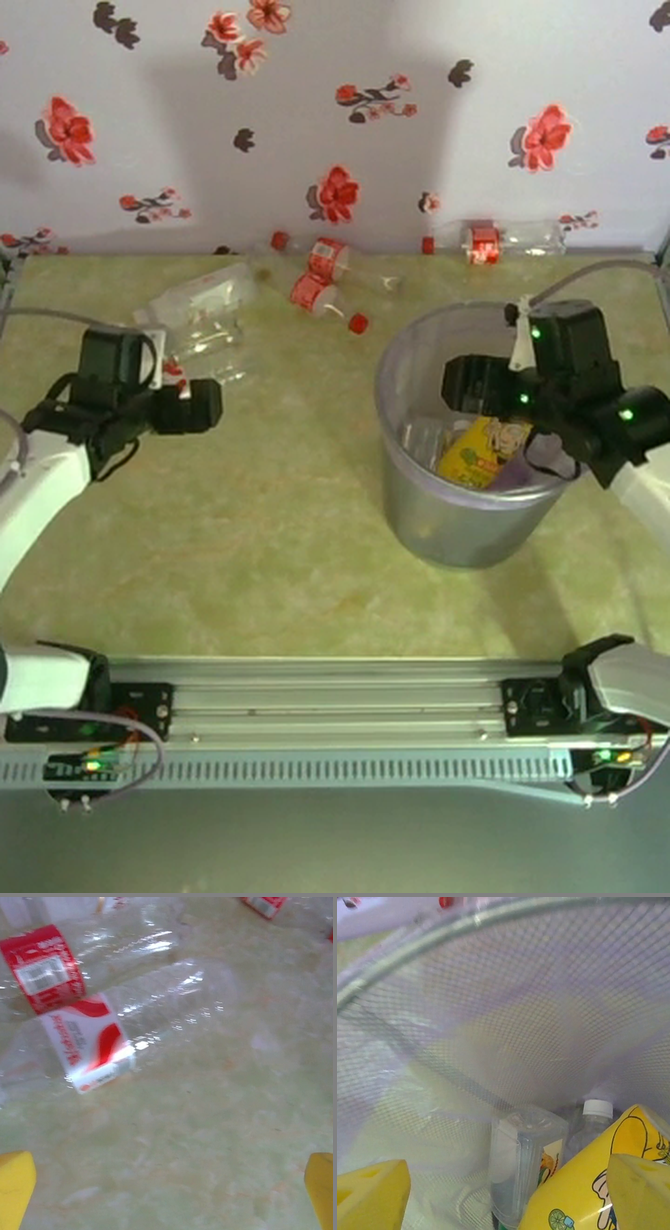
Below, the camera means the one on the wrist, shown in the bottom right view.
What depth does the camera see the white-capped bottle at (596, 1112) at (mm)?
I'd estimate 284 mm.
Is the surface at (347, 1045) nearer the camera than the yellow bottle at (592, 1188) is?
yes
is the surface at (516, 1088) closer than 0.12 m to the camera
no
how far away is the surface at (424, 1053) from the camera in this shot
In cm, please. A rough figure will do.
Looks like 15 cm.
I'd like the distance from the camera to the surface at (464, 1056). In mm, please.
I'd say 173 mm.
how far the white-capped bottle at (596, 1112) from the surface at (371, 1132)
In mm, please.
Roughly 216 mm in a straight line.
